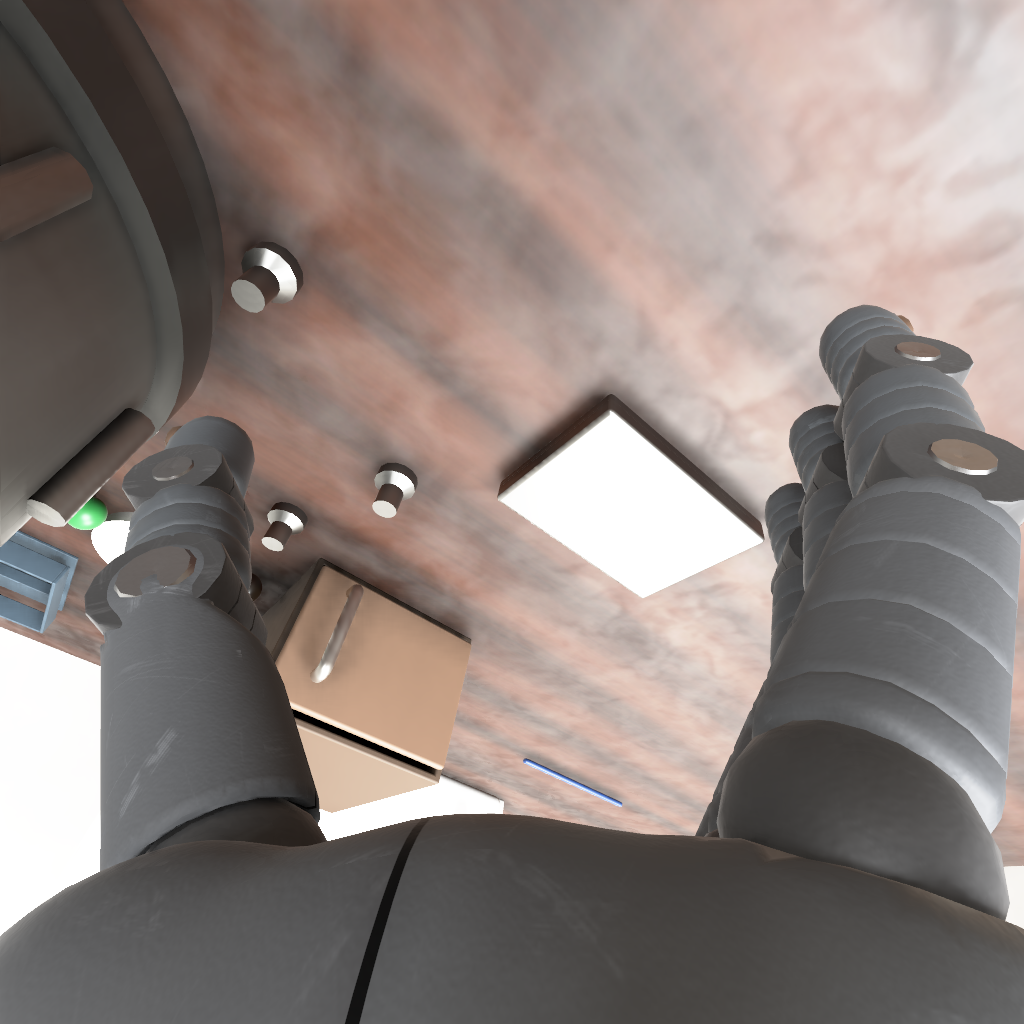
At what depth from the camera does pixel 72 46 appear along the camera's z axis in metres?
0.175

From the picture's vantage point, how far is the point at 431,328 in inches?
11.28

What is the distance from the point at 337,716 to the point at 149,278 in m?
0.296

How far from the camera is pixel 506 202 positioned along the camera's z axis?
237mm

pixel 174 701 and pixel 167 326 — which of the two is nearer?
pixel 174 701

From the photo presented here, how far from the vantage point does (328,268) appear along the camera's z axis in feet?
0.890

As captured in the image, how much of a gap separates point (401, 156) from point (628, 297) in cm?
11.7

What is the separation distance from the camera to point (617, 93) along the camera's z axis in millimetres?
204

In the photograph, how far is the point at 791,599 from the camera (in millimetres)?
114

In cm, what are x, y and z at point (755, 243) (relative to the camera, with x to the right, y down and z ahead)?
(10.5, -11.5, 23.4)

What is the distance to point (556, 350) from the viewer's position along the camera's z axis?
0.285 metres

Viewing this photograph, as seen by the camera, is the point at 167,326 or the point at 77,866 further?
the point at 77,866

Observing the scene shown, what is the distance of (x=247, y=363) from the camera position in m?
0.321

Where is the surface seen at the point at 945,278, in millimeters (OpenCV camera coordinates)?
(185, -100, 232)

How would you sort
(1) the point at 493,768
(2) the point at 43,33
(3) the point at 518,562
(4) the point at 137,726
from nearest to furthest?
(4) the point at 137,726, (2) the point at 43,33, (3) the point at 518,562, (1) the point at 493,768

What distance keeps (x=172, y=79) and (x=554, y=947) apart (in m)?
0.313

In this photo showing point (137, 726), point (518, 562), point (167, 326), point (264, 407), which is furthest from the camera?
point (518, 562)

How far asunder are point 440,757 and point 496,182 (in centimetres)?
38.8

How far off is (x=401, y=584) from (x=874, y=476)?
1.391 ft

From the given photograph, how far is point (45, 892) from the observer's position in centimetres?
80.0

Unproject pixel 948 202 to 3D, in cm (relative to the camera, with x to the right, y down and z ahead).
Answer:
(17.1, -12.1, 21.3)

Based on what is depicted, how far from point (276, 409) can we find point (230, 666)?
0.302 m

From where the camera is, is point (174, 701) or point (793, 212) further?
point (793, 212)
